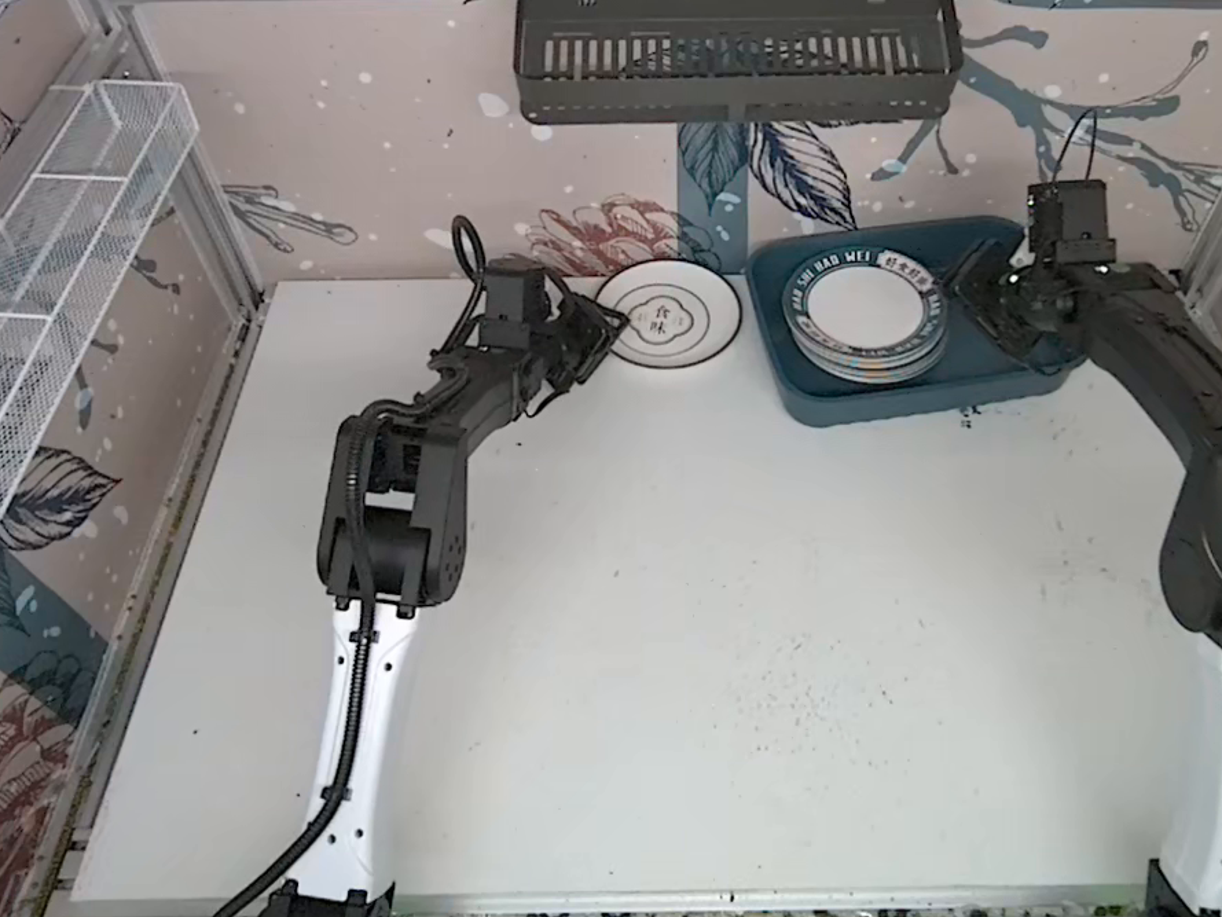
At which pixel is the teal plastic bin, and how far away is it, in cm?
(811, 393), 107.6 cm
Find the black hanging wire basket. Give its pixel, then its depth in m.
(671, 50), 1.075 m
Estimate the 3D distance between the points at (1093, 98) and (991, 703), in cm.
64.3
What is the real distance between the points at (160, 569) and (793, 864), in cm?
69.5
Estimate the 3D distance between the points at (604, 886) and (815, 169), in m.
0.773
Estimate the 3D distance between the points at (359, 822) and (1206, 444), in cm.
58.9
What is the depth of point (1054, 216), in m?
0.827
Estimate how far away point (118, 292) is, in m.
0.808
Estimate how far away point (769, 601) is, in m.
0.960
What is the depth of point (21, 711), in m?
0.856
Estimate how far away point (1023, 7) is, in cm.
100.4
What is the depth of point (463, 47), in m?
1.028
